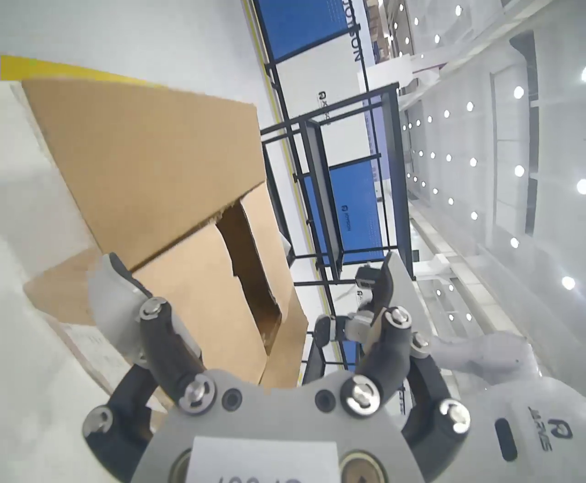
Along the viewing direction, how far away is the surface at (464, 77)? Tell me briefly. Looking through the camera, the surface at (464, 77) is about 383.7cm away.
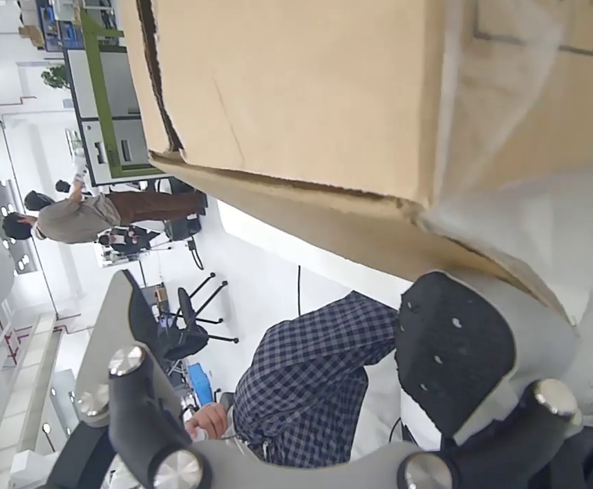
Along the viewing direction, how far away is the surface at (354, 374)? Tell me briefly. Looking through the camera, the surface at (354, 374) is about 75.6cm away.
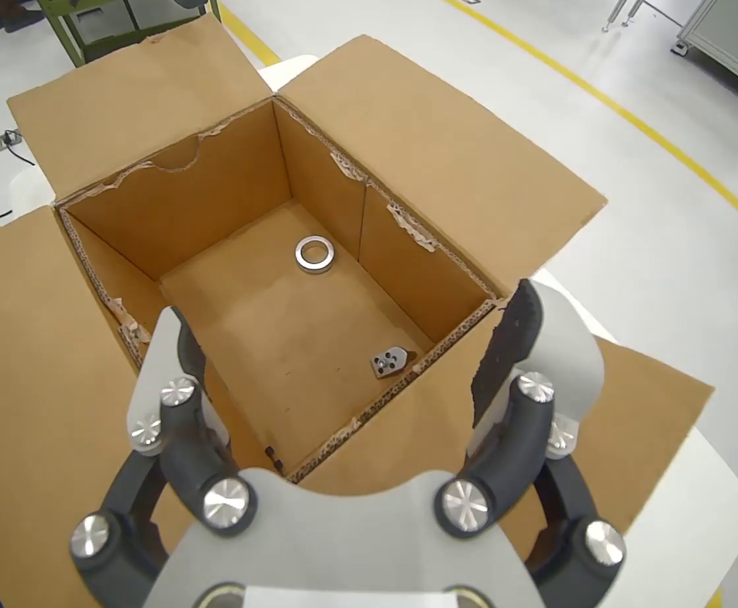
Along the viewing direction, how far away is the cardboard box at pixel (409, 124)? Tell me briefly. Looking through the camera, the cardboard box at pixel (409, 124) is about 27.3cm away.
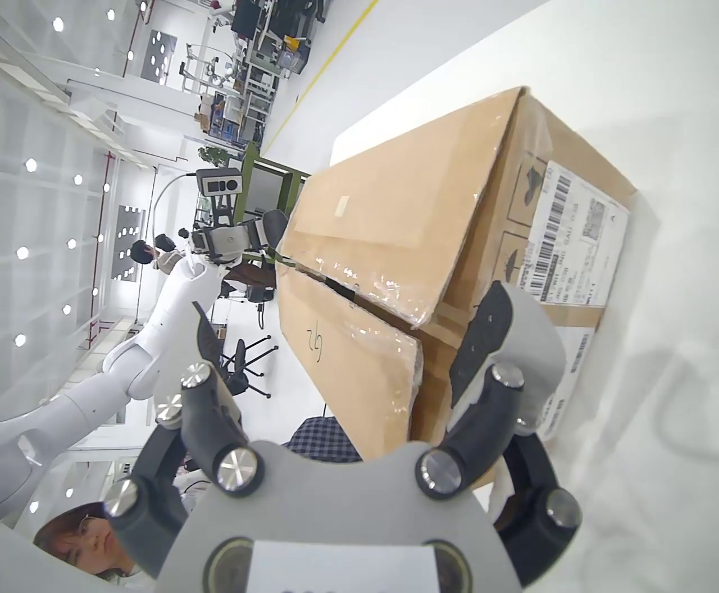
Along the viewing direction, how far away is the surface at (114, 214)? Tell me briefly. Looking through the camera, the surface at (114, 214) is about 522.9cm away.
